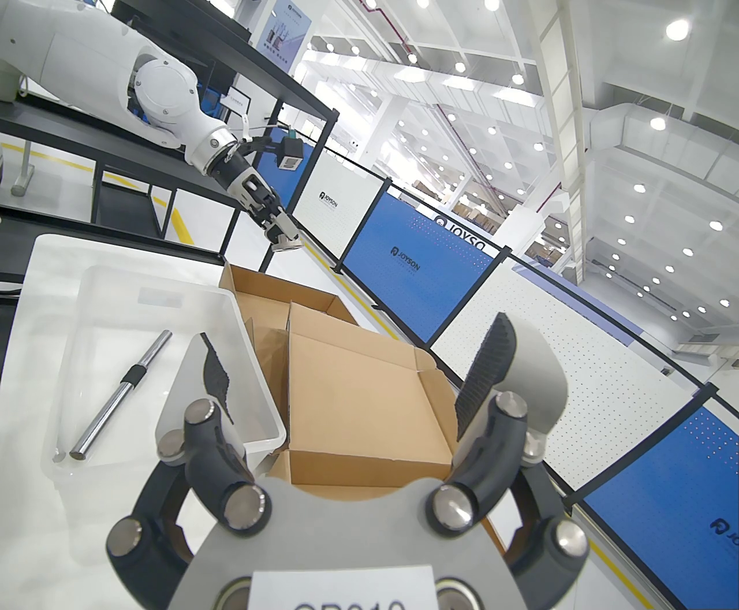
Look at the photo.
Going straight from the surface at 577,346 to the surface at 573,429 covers 51 cm.
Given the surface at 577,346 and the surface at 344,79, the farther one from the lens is the surface at 344,79.
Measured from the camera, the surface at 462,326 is 228 cm away.
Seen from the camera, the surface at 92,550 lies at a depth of 21 cm.
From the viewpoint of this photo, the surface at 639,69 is 223 cm away.
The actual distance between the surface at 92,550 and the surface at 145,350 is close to 24 cm.
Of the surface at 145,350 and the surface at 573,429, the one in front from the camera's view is the surface at 145,350.
